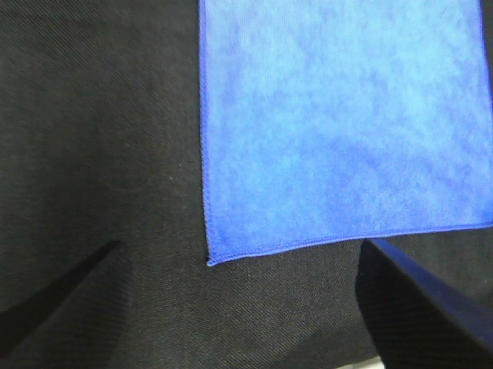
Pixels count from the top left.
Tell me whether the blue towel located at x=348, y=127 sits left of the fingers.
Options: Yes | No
No
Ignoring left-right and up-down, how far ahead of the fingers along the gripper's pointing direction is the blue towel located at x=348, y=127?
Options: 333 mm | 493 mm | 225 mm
225 mm
